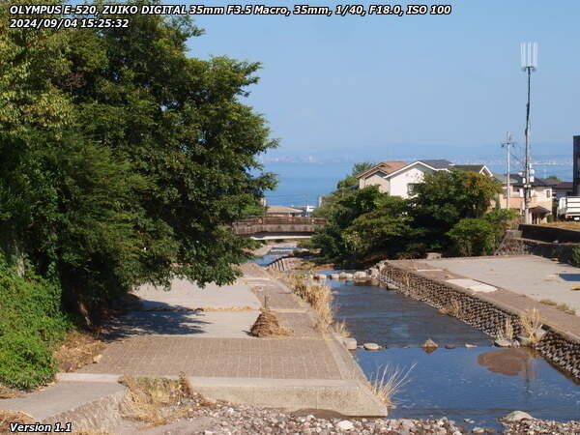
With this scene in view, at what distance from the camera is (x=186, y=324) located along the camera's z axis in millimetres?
23938

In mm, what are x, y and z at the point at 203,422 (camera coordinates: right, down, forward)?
(-1521, 3611, 14469)

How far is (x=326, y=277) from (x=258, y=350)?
29.0 m

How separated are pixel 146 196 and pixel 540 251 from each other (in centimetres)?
3393

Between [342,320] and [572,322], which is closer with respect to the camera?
[572,322]

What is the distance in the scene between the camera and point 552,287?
3416cm

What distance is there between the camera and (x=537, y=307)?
28391mm

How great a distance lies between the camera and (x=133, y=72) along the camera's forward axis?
19.7 meters

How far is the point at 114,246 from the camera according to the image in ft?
56.7

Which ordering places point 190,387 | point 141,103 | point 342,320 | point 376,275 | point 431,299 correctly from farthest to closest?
point 376,275, point 431,299, point 342,320, point 141,103, point 190,387

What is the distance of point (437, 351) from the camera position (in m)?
24.7

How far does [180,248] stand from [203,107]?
3543mm

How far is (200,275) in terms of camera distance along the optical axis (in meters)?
20.4

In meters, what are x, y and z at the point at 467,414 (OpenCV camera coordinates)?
(3.70, 4.10, 17.16)

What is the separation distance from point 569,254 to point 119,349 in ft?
99.9

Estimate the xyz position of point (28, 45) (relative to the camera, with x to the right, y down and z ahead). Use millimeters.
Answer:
(-5118, -3358, 16109)

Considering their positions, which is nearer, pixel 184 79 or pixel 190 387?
pixel 190 387

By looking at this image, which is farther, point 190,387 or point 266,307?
point 266,307

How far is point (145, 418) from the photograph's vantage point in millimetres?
14328

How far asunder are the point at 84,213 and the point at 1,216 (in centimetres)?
188

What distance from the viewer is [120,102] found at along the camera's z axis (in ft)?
63.4

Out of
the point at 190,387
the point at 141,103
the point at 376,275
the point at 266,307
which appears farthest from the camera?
the point at 376,275

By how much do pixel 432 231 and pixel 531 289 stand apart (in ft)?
69.6
